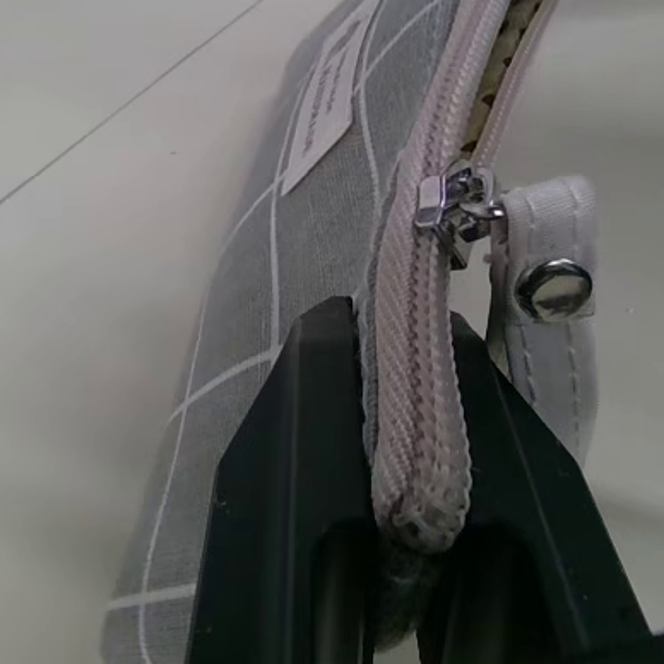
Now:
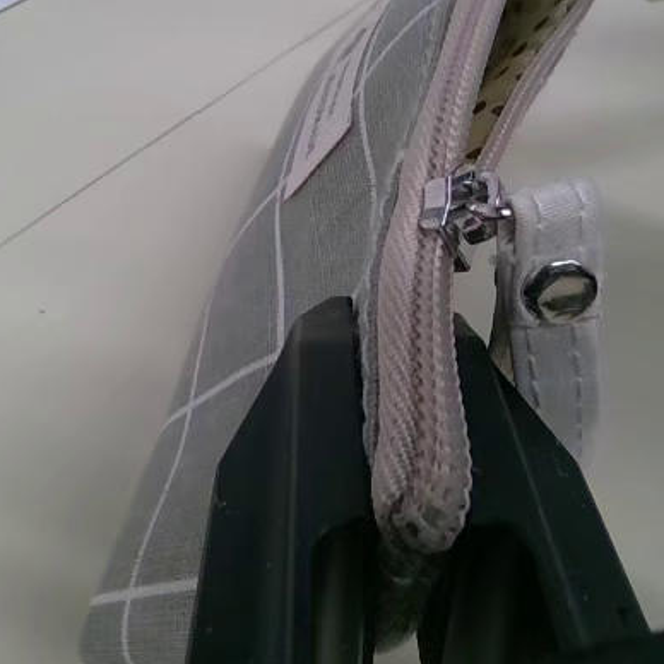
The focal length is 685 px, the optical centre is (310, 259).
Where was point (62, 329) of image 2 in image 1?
[186, 178]
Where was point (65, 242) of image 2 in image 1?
[176, 109]
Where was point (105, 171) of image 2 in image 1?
[201, 48]
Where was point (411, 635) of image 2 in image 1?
on the gripper
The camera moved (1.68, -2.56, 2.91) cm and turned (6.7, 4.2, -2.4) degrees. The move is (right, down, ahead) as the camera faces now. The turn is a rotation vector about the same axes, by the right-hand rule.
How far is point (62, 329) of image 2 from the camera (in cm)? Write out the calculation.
Same point in image 1: (186, 178)
Lens distortion: small
With the camera's turn undone = (186, 178) rotated by (-6.7, -4.2, 2.4) degrees = (136, 252)
Parallax in y = 252 - 329 = -77 px
Pixels from centre = 252 - 259 = -7 px
Depth = (focal length · move down - pixels from centre · move ahead) / parallax = (685 · (-2.56) - (-7) · 2.91) / (-77) = (-1753.6 - (-20.37)) / (-77) = -1733.23 / (-77) = 22.5 cm
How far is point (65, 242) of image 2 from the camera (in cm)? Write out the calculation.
Same point in image 1: (176, 109)
Lens distortion: small
With the camera's turn undone = (176, 109) rotated by (-6.7, -4.2, 2.4) degrees = (131, 183)
Parallax in x = 131 - 65 = 66 px
Pixels from centre = 131 - 310 = -179 px
Depth = (focal length · move right - pixels from centre · move ahead) / parallax = (685 · 1.68 - (-179) · 2.91) / 66 = (1150.8 - (-520.89)) / 66 = 1671.69 / 66 = 25.3 cm
